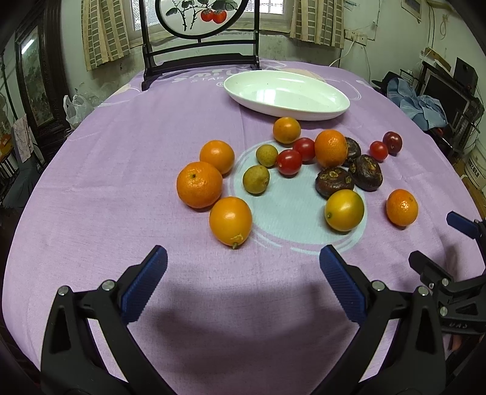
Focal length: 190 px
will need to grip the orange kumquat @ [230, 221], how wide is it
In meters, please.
0.035
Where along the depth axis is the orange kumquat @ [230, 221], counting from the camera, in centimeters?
13.6
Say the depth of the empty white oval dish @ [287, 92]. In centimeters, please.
36.7
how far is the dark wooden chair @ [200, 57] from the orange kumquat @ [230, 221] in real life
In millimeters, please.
556
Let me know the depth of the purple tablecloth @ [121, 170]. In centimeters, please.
21.2
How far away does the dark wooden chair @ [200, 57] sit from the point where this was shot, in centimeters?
45.7
